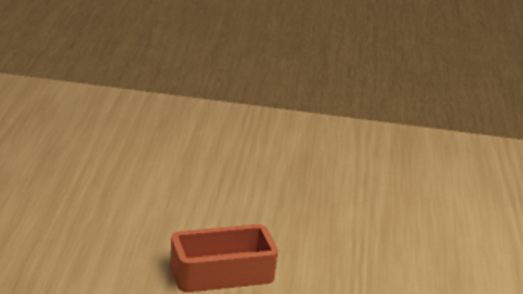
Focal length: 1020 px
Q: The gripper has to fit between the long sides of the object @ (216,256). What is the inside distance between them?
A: 3 cm
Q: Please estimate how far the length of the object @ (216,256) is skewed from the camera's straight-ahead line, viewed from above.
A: 70 degrees
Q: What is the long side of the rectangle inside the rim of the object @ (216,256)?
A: 7 cm
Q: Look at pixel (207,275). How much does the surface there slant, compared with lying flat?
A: 90 degrees
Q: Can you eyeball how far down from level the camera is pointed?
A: 30 degrees
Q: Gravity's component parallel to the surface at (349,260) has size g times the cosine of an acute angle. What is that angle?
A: 90 degrees
